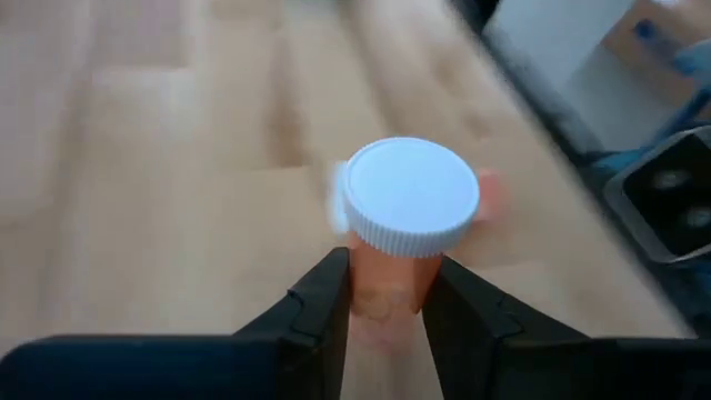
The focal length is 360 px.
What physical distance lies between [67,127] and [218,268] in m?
0.08

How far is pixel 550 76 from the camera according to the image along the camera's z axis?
6.589 feet

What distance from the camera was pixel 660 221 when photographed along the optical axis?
0.15 m

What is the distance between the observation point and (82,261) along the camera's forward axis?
0.11 metres

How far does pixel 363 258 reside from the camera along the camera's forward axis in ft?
0.26

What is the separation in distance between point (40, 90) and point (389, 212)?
0.16 meters

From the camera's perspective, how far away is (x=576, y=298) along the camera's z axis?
0.476 feet

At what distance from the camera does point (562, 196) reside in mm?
180

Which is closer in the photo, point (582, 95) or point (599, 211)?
point (599, 211)

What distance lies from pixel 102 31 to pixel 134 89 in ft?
0.15

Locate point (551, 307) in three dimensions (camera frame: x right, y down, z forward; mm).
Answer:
(76, 41, 140)

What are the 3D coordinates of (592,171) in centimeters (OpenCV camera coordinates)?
(12.3, -1.6, 18.7)

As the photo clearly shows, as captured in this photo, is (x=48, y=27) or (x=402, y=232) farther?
(x=48, y=27)

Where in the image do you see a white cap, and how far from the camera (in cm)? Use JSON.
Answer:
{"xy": [410, 195], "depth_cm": 7.1}

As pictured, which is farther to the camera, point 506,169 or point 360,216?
point 506,169

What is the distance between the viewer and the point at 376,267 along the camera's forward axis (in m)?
0.08

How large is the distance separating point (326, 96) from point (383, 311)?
0.12 metres

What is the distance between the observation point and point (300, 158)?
154mm
